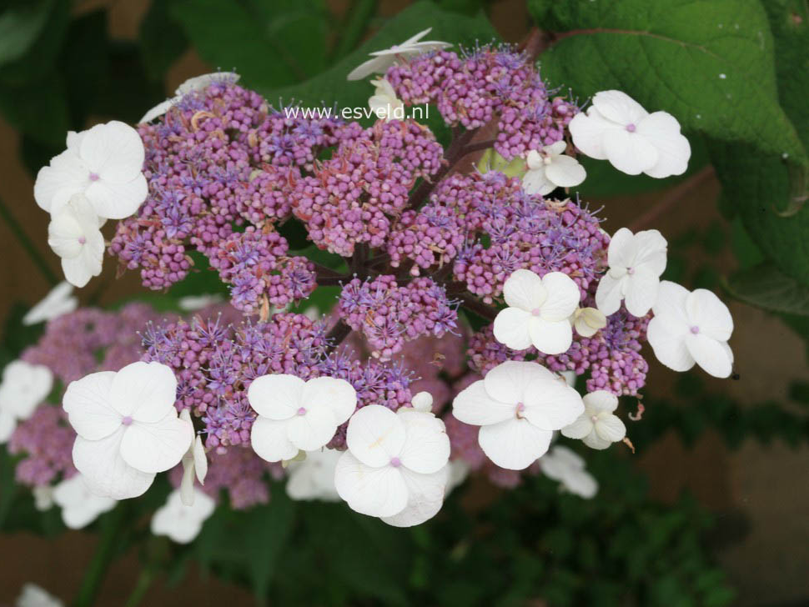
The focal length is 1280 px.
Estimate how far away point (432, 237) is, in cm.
30.8
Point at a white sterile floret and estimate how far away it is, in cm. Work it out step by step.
Location: (125, 428)
Edge pixels: (114, 499), (138, 362)
Span in the image = √((138 − 114)² + (499 − 362)²) = 139 px
Physical span ≈ 3.2 cm
Depth = focal length × physical span / span in the image = 1280 × 3.2 / 139 = 29.5 cm
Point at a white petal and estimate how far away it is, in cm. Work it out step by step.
Location: (108, 468)
Edge pixels: (75, 442), (142, 494)
Span in the image = √((142 − 75)² + (494 − 442)²) = 85 px
Physical span ≈ 1.9 cm
Depth = focal length × physical span / span in the image = 1280 × 1.9 / 85 = 28.6 cm
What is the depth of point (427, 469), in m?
0.293
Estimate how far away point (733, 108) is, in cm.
32.4
